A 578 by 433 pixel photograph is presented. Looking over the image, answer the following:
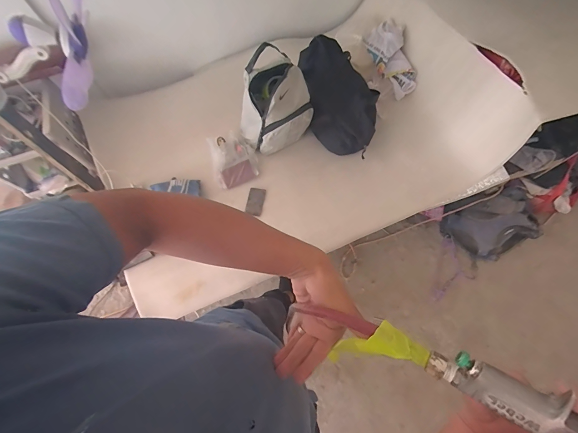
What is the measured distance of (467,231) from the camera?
4.357 ft

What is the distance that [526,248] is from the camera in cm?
131.5

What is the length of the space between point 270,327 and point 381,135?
33.24 inches

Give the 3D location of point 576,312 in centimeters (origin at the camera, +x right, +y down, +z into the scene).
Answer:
(118.8, 39.5, 119.6)

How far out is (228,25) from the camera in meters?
1.336

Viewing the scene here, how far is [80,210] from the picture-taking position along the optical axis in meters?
0.276

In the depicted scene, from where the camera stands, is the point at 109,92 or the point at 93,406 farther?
the point at 109,92

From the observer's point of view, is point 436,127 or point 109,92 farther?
point 109,92

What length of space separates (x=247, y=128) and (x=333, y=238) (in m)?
0.514

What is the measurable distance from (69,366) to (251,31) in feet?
5.196

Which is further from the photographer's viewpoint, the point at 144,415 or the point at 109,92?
the point at 109,92

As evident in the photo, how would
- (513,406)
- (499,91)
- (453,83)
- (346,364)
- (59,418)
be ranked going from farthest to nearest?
(346,364) > (453,83) > (499,91) > (513,406) > (59,418)

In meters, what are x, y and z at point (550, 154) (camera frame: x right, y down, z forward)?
(0.930, -0.221, 1.031)

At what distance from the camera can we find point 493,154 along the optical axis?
933mm

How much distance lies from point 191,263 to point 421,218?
108.8 centimetres

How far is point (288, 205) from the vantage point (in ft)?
3.501

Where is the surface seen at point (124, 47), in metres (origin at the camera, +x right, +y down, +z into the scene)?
(-0.594, -0.609, 1.044)

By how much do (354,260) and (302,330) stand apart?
1015mm

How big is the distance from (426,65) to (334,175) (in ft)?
1.715

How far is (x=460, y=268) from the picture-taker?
4.475ft

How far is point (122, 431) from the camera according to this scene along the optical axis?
0.192m

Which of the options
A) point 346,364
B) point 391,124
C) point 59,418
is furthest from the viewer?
point 346,364

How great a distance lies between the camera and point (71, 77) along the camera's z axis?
1.953 feet
